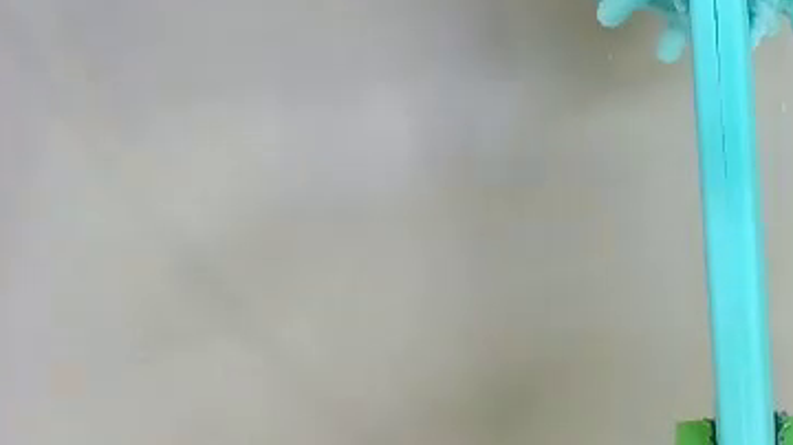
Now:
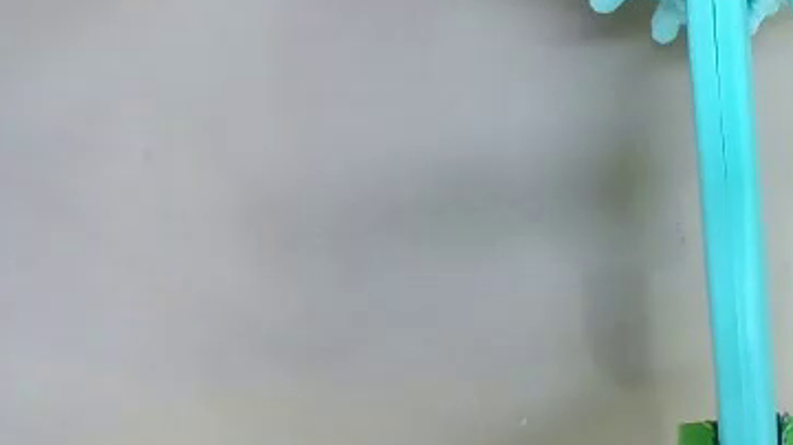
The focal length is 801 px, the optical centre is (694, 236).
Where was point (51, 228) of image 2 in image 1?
out of view
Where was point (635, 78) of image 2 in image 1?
out of view
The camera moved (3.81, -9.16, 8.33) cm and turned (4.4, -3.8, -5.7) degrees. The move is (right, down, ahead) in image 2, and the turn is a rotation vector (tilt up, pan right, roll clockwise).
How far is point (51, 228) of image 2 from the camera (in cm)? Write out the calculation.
Same point in image 1: out of view, so can't triangulate
Depth by eye ≈ 16.8 cm
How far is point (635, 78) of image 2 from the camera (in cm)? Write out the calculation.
Same point in image 1: out of view, so can't triangulate
Depth by eye ≈ 20.9 cm
